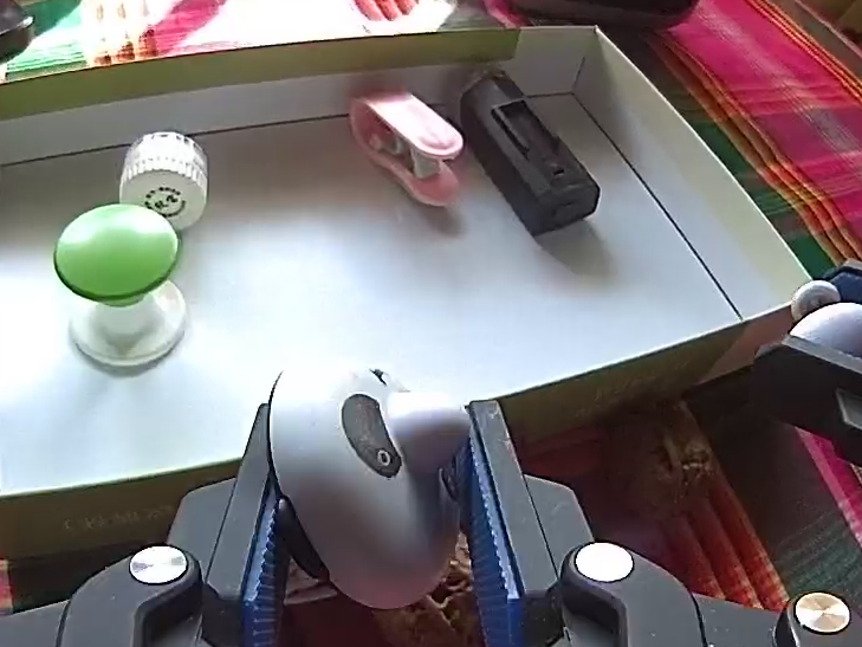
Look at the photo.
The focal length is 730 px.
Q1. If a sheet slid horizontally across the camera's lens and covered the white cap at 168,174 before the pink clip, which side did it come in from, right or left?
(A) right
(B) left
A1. (B)

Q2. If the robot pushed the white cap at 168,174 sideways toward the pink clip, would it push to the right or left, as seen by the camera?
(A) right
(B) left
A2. (A)

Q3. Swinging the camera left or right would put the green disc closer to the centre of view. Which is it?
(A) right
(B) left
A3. (B)

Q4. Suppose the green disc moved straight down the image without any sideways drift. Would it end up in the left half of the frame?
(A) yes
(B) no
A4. (A)

